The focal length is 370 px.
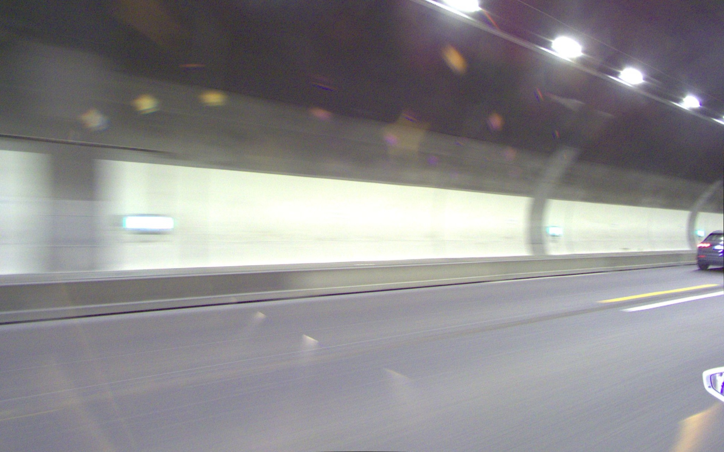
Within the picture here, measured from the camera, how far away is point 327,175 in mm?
13370

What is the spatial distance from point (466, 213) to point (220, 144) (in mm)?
11149

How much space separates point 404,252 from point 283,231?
519cm

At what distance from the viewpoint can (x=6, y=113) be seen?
8.73 metres

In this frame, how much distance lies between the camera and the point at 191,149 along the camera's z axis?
1097 centimetres

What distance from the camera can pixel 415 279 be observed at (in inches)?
351

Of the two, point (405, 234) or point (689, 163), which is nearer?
point (405, 234)

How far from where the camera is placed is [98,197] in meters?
10.2

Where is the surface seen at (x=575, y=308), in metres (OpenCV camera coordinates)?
(4.02, 1.47, 7.09)

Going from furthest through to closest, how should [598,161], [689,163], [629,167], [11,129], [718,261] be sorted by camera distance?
[689,163], [629,167], [598,161], [718,261], [11,129]

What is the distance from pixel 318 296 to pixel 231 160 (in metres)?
6.14

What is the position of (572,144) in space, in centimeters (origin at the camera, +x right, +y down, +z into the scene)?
(1020, -398, 1822)

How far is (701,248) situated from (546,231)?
733 cm

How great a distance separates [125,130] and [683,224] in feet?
123

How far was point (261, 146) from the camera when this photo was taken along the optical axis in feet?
38.8

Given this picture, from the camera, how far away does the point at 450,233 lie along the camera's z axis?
665 inches

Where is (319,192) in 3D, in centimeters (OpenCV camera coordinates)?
(-164, -126, 1344)

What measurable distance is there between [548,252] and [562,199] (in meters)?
3.07

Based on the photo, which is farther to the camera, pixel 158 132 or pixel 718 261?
pixel 718 261

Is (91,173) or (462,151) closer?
(91,173)

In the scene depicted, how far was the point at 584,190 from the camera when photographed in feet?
70.1

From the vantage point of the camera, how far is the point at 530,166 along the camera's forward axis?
1822cm

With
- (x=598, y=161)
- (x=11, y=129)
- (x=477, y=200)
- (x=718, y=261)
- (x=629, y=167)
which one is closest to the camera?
(x=11, y=129)
